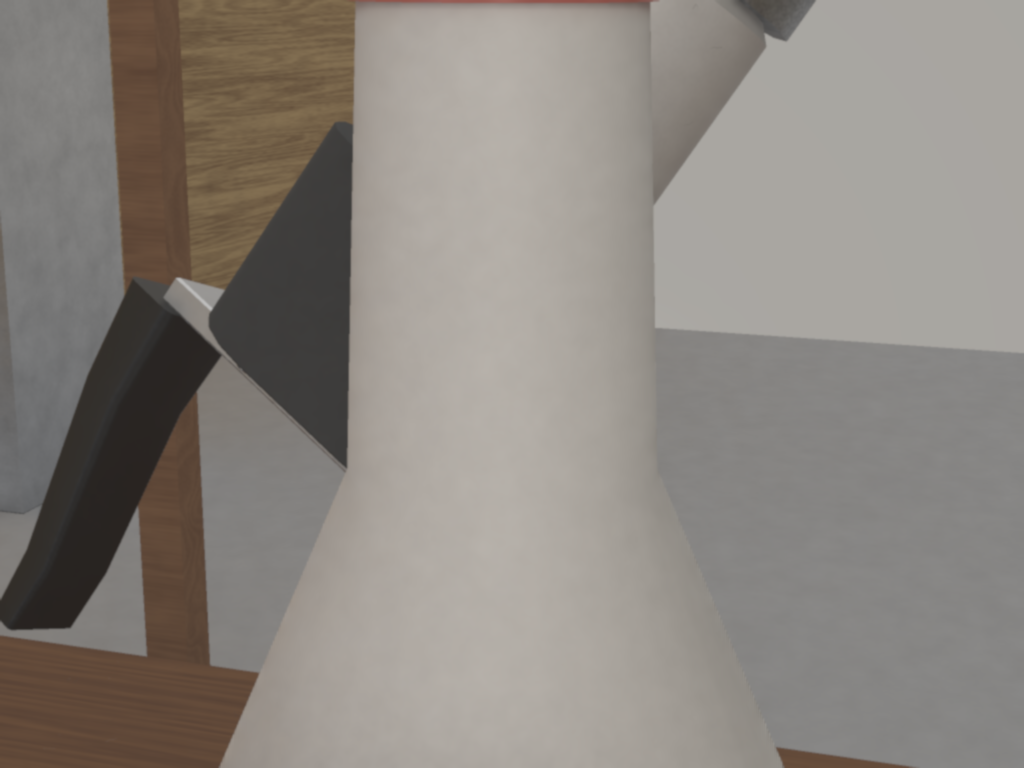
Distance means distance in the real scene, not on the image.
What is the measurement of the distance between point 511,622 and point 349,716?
0.72 inches

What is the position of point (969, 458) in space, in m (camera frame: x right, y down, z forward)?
(0.962, 0.157, 3.356)

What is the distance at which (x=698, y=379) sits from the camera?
4006 millimetres

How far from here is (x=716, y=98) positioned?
0.966 ft

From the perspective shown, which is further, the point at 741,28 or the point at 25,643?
the point at 25,643

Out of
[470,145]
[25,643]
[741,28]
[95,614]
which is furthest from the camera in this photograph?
[95,614]

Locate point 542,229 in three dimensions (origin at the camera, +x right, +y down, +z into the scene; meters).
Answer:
(0.003, -0.014, 0.144)

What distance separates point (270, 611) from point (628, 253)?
96.51 inches

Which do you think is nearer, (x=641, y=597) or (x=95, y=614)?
(x=641, y=597)

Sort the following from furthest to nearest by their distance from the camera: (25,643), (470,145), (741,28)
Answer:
(25,643) > (741,28) > (470,145)

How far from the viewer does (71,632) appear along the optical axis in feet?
8.061

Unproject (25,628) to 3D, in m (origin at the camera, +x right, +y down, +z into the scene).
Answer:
(-0.106, 0.053, 0.349)

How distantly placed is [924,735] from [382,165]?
2.120 meters

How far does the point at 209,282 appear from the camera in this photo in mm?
4449

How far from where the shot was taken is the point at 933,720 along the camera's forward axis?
85.60 inches

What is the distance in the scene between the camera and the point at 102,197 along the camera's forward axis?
316.1 centimetres

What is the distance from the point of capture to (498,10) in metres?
0.140

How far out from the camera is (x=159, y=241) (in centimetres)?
153.1

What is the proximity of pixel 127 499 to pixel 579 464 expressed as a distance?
223 mm

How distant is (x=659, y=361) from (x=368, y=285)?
159.82 inches

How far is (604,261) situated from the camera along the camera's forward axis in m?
0.148

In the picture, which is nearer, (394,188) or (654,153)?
(394,188)

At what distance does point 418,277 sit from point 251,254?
6.94 inches
